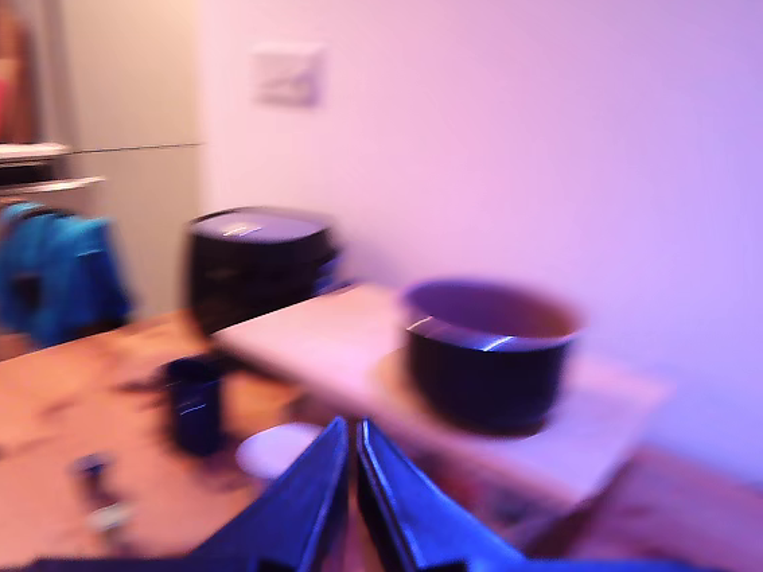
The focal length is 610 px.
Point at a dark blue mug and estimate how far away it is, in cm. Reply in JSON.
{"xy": [193, 378], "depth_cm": 77.3}
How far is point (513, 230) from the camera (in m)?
0.86
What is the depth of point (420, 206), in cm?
94.5
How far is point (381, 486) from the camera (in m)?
0.10
